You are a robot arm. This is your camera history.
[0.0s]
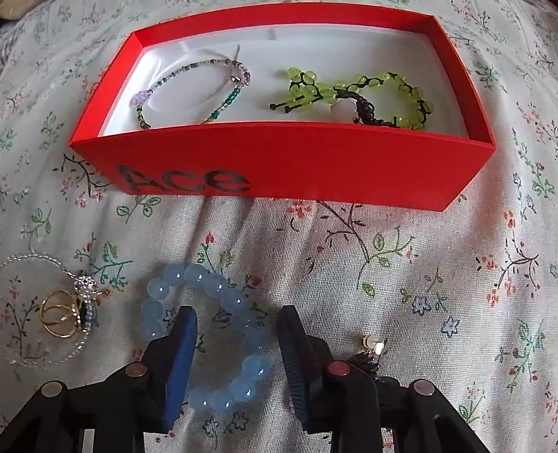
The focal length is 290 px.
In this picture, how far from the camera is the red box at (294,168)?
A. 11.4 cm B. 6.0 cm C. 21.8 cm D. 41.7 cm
A
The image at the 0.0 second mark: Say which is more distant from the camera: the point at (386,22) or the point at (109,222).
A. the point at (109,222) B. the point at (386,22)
A
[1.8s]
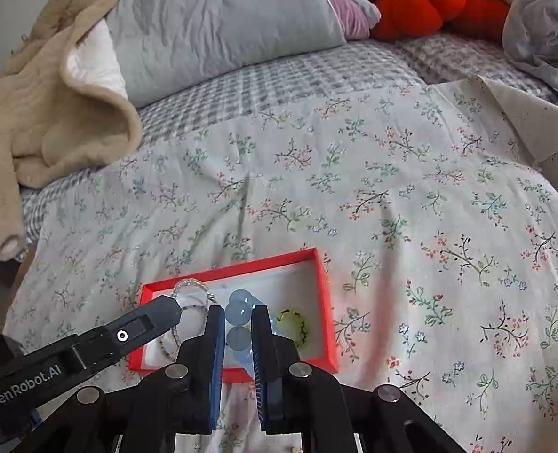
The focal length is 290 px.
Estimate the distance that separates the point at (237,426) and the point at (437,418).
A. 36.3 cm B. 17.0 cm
B
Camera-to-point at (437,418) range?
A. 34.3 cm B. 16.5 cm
B
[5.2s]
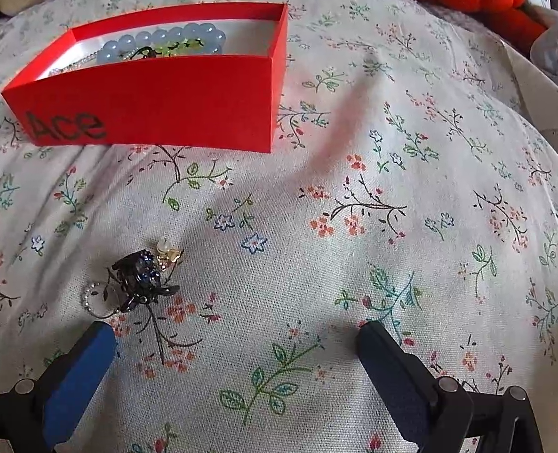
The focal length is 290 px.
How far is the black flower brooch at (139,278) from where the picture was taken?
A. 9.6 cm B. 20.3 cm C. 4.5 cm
A
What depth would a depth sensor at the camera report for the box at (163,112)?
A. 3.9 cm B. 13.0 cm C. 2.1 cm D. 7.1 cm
B
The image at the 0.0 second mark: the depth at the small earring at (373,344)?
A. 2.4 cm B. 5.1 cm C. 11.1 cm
C
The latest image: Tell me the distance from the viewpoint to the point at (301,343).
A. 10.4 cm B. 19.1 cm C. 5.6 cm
A
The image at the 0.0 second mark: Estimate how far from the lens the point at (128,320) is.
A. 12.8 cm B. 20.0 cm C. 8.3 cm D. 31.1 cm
A
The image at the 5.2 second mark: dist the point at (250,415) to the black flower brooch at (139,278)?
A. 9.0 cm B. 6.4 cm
B
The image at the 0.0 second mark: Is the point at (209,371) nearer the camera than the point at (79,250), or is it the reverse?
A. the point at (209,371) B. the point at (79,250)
A
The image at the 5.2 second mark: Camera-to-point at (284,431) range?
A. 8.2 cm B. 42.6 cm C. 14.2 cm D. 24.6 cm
A
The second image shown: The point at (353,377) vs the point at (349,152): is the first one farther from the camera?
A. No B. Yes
A
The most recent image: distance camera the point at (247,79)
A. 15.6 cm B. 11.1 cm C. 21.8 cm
B
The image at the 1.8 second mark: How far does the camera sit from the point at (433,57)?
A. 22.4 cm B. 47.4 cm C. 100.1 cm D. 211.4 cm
B
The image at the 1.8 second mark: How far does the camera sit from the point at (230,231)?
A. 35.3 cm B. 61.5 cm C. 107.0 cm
A
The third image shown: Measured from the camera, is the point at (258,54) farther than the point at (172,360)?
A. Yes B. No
A
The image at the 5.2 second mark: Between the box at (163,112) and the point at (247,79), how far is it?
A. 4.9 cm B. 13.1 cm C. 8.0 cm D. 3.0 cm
A
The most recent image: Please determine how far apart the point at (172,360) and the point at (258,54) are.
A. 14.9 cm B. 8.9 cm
A
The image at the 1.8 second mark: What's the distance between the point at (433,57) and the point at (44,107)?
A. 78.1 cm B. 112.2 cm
B
